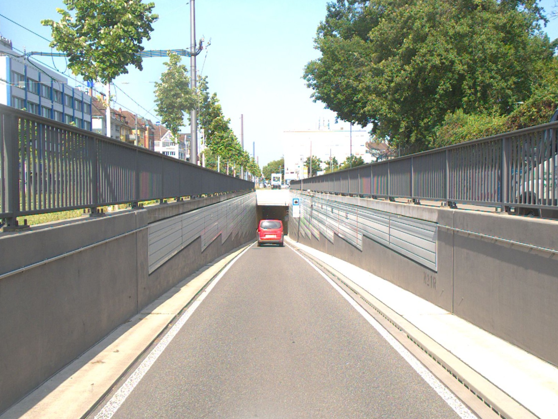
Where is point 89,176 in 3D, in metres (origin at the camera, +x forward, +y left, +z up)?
(7.43, 2.36, 0.39)

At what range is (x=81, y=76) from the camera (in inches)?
529

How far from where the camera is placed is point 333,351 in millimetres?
6903

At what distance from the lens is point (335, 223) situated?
2518cm

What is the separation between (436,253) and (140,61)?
7.97 metres

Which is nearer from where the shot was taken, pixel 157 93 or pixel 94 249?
pixel 94 249

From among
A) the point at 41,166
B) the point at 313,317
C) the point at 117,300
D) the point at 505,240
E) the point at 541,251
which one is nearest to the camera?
the point at 41,166

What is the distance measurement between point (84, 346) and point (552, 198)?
5.29 metres

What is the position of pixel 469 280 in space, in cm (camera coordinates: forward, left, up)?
(860, -274, -98)

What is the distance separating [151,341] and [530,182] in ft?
16.0

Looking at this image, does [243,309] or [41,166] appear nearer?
[41,166]

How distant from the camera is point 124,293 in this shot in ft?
26.7

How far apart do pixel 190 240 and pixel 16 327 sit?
10.5 metres

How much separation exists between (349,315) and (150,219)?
3.73m

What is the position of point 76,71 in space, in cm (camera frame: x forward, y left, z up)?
(1350, 457, 296)

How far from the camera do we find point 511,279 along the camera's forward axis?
23.4 feet

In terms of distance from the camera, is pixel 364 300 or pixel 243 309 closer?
pixel 243 309

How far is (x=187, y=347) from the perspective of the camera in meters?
7.05

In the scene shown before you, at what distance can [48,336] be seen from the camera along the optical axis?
535 cm

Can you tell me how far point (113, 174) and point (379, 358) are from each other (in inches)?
177

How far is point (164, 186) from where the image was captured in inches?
503

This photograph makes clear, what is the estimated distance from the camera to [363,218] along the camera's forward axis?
18.0 meters

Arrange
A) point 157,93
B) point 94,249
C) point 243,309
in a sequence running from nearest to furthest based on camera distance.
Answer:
point 94,249 < point 243,309 < point 157,93
